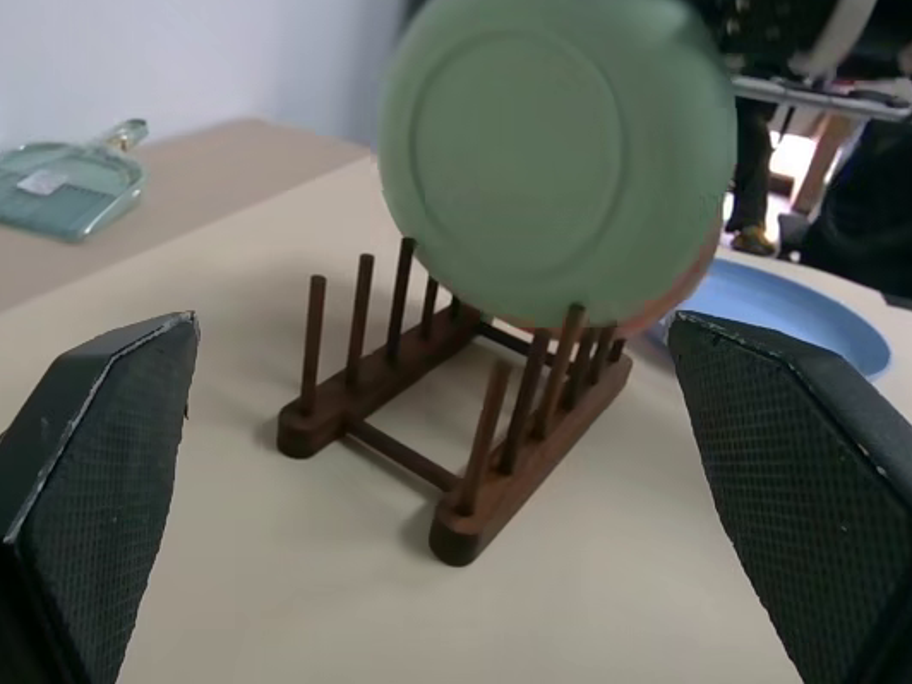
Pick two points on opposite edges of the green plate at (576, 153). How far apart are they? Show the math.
Physical size ~ 16.9 cm
Edge pixels: (392, 74), (716, 213)
Apparent size = sqrt((716 - 392)**2 + (213 - 74)**2) = 353 px
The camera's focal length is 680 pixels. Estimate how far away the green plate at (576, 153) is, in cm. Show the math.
Depth = focal length * physical size / apparent size = 680 * 16.9 / 353 = 32.6 cm
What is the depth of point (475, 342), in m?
0.465
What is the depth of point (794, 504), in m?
0.073
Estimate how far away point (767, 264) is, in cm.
67.1
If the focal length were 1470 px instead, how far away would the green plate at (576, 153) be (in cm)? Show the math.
Depth = focal length * physical size / apparent size = 1470 * 16.9 / 353 = 70.4 cm
